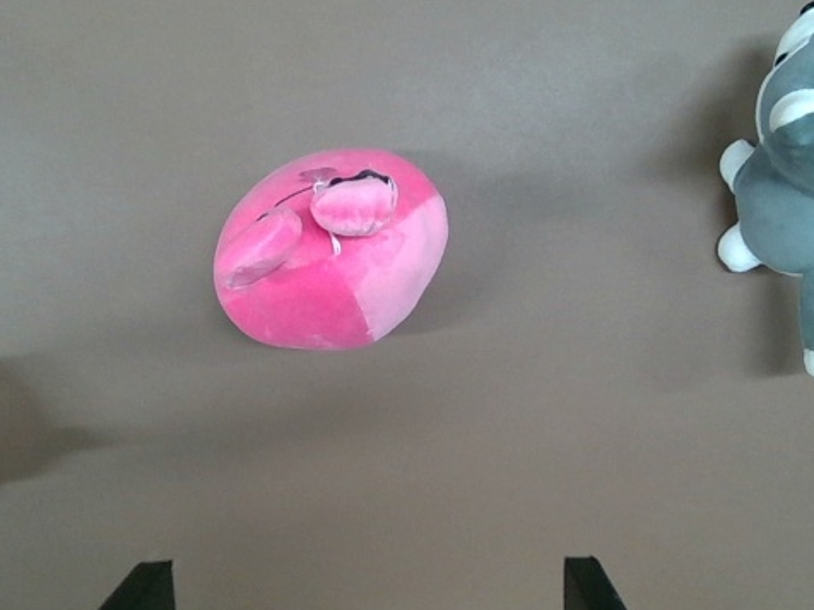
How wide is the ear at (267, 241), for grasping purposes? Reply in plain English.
About 2.8 centimeters.
